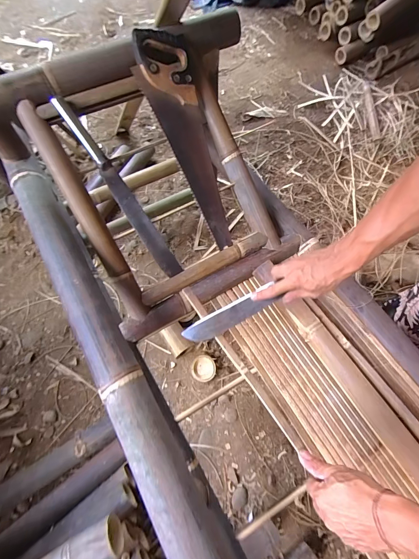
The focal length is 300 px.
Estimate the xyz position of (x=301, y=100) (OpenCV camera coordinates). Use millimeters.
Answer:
(461, -899, 1468)

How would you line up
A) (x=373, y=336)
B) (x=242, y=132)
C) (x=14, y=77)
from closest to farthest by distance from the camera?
(x=14, y=77), (x=373, y=336), (x=242, y=132)

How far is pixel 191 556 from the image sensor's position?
0.383 m

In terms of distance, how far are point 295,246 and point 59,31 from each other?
6.116ft

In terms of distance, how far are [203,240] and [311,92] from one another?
102.7 centimetres

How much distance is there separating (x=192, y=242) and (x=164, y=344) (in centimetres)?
39.6

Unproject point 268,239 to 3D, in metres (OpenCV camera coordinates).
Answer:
(0.146, -0.100, 0.733)

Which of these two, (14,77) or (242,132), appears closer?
(14,77)

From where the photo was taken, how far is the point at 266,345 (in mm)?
653

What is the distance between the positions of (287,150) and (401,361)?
3.395ft

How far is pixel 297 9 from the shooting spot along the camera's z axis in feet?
5.497

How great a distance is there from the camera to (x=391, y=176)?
1.243 metres

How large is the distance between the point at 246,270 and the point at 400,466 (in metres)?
0.478

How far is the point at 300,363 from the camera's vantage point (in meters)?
0.634

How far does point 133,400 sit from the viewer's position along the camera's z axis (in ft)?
1.494

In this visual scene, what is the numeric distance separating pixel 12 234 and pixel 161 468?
3.330ft

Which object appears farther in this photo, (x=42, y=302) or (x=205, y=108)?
(x=42, y=302)

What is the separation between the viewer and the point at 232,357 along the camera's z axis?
511mm

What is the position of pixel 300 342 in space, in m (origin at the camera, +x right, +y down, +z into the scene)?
(0.199, 0.136, 0.653)

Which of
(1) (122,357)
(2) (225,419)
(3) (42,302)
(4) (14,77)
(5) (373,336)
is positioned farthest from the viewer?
(3) (42,302)

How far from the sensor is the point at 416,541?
30.0 cm

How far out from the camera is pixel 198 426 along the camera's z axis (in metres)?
0.869

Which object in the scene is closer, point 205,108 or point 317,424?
point 317,424
